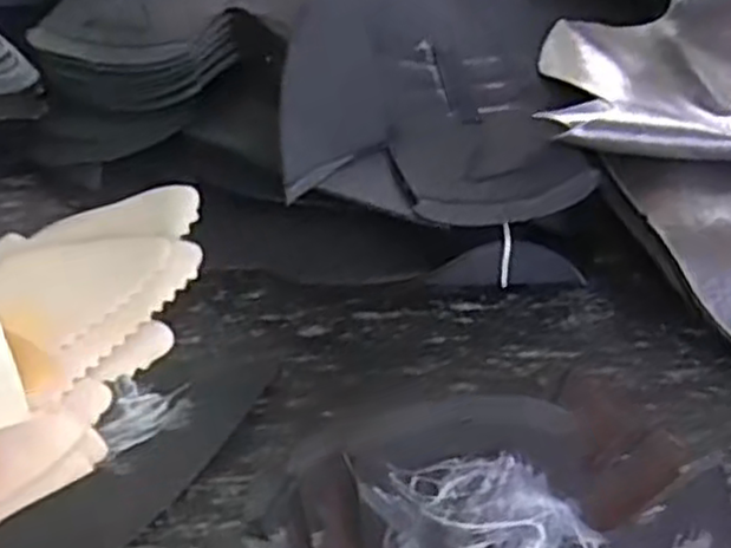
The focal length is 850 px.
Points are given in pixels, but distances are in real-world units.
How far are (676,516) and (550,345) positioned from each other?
0.095 meters

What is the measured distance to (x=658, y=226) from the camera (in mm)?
374

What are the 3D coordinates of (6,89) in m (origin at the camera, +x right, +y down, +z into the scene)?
(-0.170, -0.087, 0.409)

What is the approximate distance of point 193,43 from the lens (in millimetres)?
388

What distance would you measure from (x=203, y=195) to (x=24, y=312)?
0.091 m

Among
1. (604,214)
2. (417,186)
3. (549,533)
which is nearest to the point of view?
(549,533)

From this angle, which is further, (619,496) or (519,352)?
(519,352)

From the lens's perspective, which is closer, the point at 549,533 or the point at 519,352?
the point at 549,533

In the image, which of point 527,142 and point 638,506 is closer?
point 638,506

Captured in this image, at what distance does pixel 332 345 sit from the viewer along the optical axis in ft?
1.223

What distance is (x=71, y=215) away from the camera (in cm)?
40.3

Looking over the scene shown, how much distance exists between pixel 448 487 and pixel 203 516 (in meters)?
0.095

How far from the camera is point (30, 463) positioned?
0.318 meters

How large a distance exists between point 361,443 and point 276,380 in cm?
5.9

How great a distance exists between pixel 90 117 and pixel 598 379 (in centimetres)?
26.0

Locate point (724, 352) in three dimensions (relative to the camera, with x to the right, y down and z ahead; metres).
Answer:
(0.164, 0.036, 0.381)

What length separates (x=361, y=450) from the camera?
0.314 m

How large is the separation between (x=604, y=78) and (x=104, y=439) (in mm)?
297

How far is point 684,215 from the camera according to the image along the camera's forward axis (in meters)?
0.376

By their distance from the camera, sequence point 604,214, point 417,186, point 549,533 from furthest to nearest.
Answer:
point 604,214, point 417,186, point 549,533

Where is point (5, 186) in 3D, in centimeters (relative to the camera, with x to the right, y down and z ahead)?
(-17.4, -4.3, 41.8)

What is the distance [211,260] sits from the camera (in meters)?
0.388

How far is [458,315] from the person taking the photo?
1.268 ft
